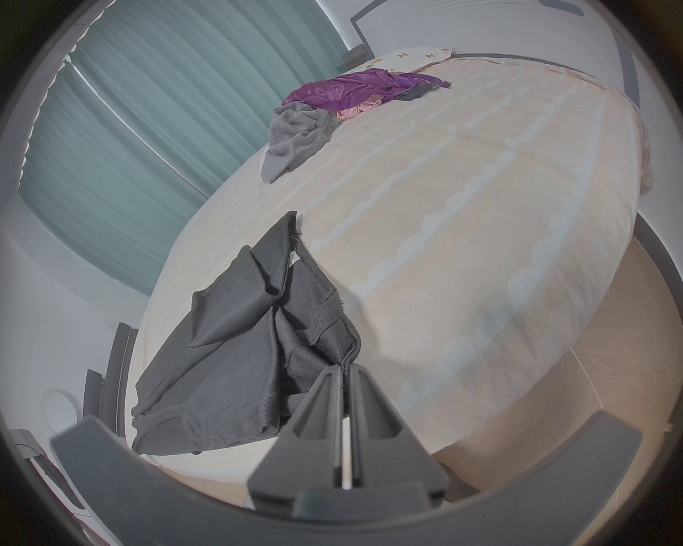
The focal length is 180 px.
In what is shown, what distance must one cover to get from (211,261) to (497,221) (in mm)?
452

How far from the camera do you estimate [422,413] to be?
0.08m

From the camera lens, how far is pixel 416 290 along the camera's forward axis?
0.381ft

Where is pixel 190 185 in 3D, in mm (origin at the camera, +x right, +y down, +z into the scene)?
(-1292, -750, 1195)

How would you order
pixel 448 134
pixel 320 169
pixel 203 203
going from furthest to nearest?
pixel 203 203 > pixel 320 169 > pixel 448 134

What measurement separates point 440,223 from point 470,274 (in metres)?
0.05

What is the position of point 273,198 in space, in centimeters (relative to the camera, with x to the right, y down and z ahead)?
(-12.9, -14.1, 32.3)

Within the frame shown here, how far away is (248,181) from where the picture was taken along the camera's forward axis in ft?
1.77

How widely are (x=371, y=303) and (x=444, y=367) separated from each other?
0.206 ft

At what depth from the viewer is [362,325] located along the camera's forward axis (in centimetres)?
12.3

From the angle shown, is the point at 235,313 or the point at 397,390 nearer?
the point at 397,390

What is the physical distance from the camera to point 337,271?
0.16 m

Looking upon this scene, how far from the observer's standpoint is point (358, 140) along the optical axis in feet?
0.93

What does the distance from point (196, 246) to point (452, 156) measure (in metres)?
0.68

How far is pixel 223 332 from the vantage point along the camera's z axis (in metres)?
0.17

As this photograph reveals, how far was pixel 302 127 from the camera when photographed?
12.89 inches

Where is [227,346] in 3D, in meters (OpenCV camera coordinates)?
(-0.124, 0.079, 0.172)

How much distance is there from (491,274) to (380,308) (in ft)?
0.25

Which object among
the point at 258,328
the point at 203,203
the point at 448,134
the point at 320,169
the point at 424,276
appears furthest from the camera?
the point at 203,203

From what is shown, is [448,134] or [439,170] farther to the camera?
[448,134]

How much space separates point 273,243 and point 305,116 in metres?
0.31

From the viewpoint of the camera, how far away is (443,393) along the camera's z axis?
0.08 meters
